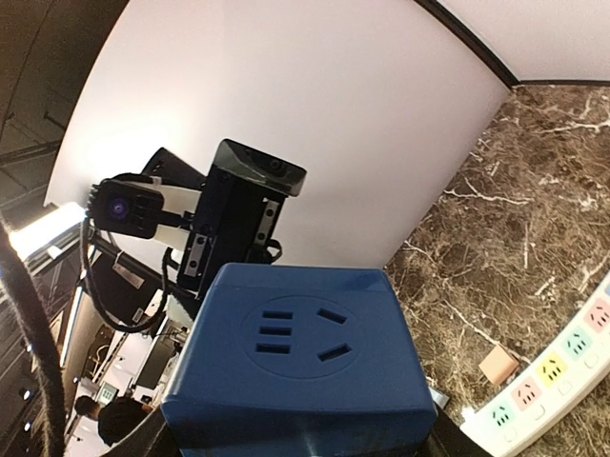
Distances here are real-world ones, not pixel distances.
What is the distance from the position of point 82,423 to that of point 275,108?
148.10 inches

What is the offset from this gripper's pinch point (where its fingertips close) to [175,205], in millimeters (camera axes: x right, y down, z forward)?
(-92, -70, 144)

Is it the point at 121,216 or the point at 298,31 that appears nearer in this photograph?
the point at 121,216

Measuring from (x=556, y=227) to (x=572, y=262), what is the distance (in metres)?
0.075

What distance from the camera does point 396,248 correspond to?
0.850 metres

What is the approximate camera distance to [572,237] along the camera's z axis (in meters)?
0.357

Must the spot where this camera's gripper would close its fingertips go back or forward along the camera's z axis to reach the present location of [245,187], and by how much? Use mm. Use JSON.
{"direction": "forward", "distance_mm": 155}

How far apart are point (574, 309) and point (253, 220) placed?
0.410 m

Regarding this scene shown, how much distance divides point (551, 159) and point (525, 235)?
0.159m

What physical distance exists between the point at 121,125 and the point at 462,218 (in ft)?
2.757

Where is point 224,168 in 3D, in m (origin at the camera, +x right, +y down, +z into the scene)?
(-0.047, -0.040, 0.209)

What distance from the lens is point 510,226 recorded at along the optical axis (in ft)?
1.613

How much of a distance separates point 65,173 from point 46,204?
0.136 m

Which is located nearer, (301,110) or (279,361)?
(279,361)

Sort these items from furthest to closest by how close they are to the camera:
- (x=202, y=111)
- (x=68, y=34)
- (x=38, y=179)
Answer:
(x=38, y=179) → (x=68, y=34) → (x=202, y=111)

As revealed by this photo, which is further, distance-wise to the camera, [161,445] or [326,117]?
[326,117]

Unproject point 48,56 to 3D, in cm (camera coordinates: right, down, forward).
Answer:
(-231.6, -161.3, 214.1)

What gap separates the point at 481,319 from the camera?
450 mm

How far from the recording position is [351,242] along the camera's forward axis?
0.845m

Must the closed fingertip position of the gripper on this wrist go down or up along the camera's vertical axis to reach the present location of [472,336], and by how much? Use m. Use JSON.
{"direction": "down", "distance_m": 0.119}

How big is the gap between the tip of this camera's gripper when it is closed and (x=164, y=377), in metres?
1.157

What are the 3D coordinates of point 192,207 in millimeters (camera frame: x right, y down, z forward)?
(-81, -17, 247)

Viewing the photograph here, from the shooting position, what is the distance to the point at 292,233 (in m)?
0.837

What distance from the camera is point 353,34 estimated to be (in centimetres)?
66.8

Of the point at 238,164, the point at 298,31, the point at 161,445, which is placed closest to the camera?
the point at 161,445

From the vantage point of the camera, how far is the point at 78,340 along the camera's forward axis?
347.3 centimetres

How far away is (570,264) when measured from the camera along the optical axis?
1.124ft
